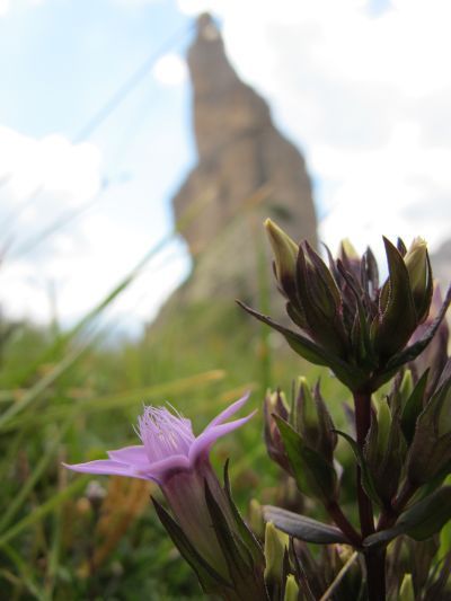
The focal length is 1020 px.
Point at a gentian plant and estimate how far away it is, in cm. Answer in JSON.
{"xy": [193, 497], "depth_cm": 16.6}
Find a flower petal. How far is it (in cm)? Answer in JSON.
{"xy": [106, 468], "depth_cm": 15.3}
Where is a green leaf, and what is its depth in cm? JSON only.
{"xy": [236, 553], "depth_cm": 16.5}
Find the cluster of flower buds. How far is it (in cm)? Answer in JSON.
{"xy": [303, 440], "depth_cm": 17.0}
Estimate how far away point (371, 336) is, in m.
0.17
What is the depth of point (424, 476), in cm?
16.1
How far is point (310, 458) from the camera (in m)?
0.17
